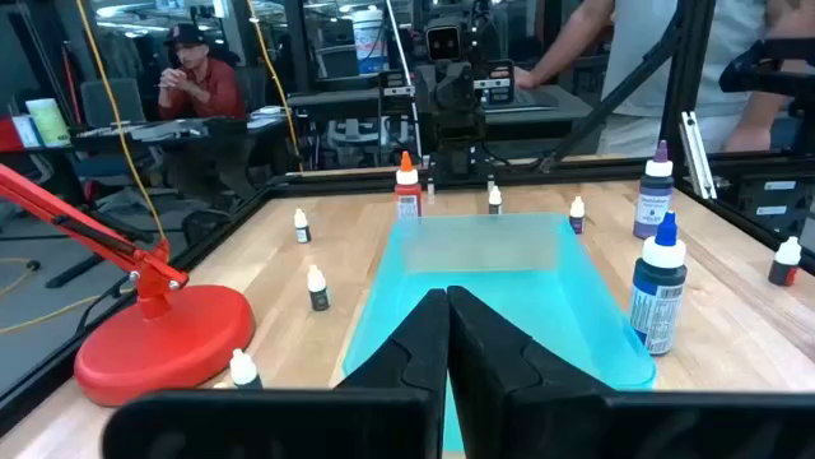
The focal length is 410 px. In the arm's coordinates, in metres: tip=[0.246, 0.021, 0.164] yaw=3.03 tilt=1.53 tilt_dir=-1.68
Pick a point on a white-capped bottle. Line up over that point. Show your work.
White-capped bottle: pixel (318, 288)
Where the gripper would land: below the image
Error right in the image ≈ -0.117 m
Error up in the image ≈ 0.276 m
Image right, in the arm's axes = (cos(yaw), sin(yaw)) = (cos(3.03), sin(3.03)) = (-0.994, 0.111)
Image up, in the arm's axes = (-sin(yaw), cos(yaw)) = (-0.111, -0.994)
Move = error right × image right + error up × image up = -0.117 × (-0.994, 0.111) + 0.276 × (-0.111, -0.994) = (0.086, -0.287) m
Target = tip + move = (0.246, 0.021) + (0.086, -0.287) = (0.332, -0.266) m
Distance to move = √(0.086² + (-0.287)²) = 0.300 m
Lined up to begin with (within 0.02 m)? 0.300 ≥ 0.02, so no
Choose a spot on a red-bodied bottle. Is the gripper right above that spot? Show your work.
Red-bodied bottle: pixel (409, 189)
Where the gripper would land: below the image
Error right in the image ≈ -0.022 m
Error up in the image ≈ 0.423 m
Image right, in the arm's axes = (cos(yaw), sin(yaw)) = (cos(3.03), sin(3.03)) = (-0.994, 0.111)
Image up, in the arm's axes = (-sin(yaw), cos(yaw)) = (-0.111, -0.994)
Move = error right × image right + error up × image up = -0.022 × (-0.994, 0.111) + 0.423 × (-0.111, -0.994) = (-0.025, -0.423) m
Target = tip + move = (0.246, 0.021) + (-0.025, -0.423) = (0.221, -0.402) m
Distance to move = √((-0.025)² + (-0.423)²) = 0.424 m
Lined up (within 0.02 m)? 0.424 ≥ 0.02, so no
